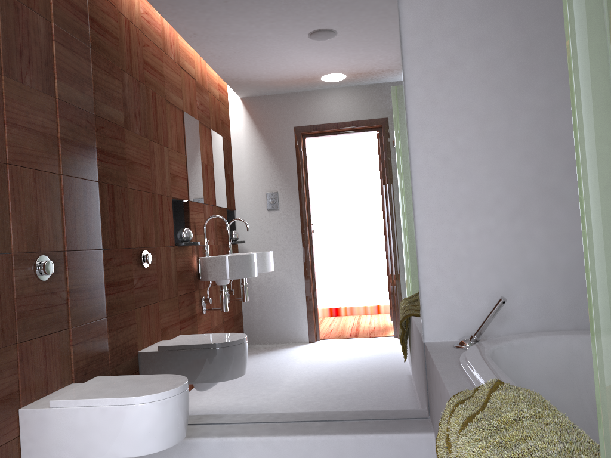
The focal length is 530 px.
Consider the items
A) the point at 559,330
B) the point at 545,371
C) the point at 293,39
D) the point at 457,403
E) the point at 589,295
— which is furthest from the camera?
the point at 293,39

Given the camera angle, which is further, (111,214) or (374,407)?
(111,214)

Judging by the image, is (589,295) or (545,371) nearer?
(589,295)

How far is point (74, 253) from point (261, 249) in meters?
0.79

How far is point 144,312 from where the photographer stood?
244 cm

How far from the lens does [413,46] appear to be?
2.32 meters

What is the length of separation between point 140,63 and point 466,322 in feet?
6.18

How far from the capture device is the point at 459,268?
89.9 inches

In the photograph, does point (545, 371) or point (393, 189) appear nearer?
point (545, 371)

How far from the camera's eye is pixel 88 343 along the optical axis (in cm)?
229

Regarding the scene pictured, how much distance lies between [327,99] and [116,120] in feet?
3.25

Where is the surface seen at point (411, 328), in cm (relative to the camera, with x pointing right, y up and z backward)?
(46, -43, -228)

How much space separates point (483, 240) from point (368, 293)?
0.54 meters

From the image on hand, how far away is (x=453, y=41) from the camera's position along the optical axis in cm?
230

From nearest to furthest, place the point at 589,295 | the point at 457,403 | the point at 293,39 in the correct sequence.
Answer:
the point at 589,295
the point at 457,403
the point at 293,39

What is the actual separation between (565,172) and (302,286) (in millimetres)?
1222

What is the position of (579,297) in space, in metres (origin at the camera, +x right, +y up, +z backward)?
(1.15, -0.29, -2.22)

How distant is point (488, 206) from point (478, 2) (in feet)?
2.92

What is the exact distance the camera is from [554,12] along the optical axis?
2.25 m

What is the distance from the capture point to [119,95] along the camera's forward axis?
2.48m

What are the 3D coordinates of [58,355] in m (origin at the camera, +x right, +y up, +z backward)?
(-0.97, -0.50, -2.08)

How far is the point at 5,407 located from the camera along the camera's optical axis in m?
1.78

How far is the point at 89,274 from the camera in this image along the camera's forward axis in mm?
2337
